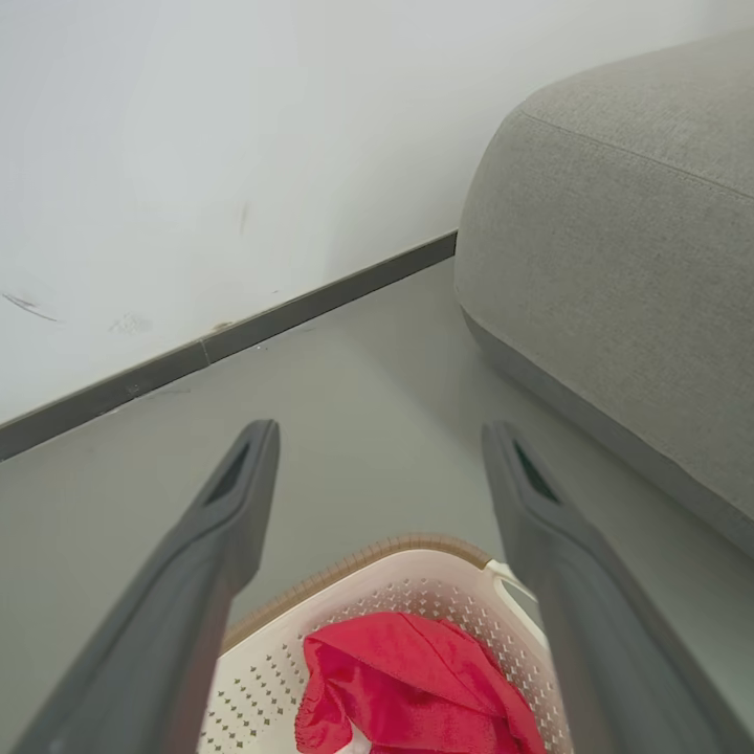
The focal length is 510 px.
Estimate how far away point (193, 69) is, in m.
0.53
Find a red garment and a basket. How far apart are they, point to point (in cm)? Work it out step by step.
Red garment: at (407, 679), depth ≈ 33.8 cm
Basket: at (430, 577), depth ≈ 39.4 cm
Offset in the image plane ≈ 5.3 cm
Depth offset = 39.4 - 33.8 = 5.6 cm
Distance = √(offset in the image plane² + depth offset²) = √(5.3² + 5.6²) = 7.7 cm
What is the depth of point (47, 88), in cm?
46.6
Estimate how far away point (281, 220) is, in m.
0.69
